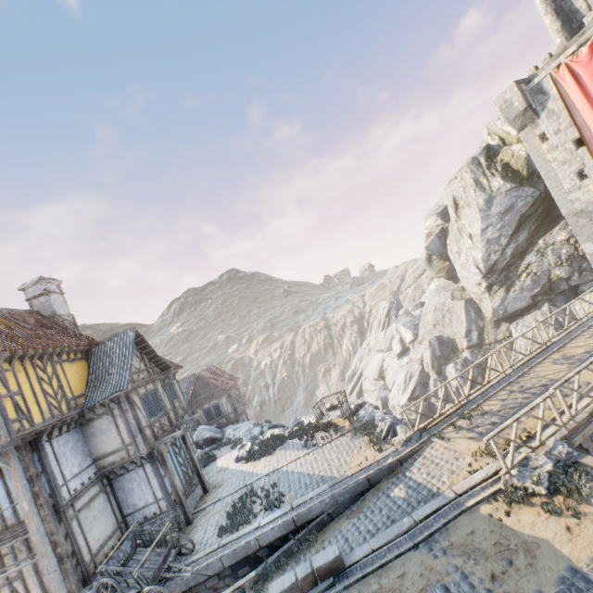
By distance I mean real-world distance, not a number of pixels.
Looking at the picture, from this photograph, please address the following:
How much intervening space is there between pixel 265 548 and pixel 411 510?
569 centimetres

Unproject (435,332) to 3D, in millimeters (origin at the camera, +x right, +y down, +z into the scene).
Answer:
(16299, 4170, 34656)

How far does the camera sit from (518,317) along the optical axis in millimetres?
26750

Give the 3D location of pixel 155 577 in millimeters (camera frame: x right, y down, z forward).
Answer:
(-4926, 9803, 10336)

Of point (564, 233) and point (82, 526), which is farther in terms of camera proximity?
point (564, 233)

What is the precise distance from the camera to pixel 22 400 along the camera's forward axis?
10750 mm

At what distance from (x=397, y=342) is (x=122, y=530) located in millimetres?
34741

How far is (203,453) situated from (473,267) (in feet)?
91.5

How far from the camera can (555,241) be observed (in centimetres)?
2234

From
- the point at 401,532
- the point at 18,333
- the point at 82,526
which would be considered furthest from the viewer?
the point at 18,333

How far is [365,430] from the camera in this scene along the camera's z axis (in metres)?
15.1

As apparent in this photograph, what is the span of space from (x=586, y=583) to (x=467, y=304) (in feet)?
95.4

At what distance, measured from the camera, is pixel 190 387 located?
31.2 meters

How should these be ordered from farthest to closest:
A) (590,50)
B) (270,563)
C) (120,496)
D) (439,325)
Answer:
(439,325)
(590,50)
(120,496)
(270,563)

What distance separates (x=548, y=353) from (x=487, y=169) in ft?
59.1

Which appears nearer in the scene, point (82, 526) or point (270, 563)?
point (270, 563)

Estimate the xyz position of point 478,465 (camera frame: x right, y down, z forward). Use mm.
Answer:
(5771, 5360, 9398)

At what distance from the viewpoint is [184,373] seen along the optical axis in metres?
76.3

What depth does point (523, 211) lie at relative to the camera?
23.3 m

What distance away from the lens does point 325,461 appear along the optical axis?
13.9 metres

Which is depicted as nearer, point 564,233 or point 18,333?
point 18,333

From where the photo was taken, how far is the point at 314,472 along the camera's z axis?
531 inches

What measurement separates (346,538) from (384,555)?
8.79 ft
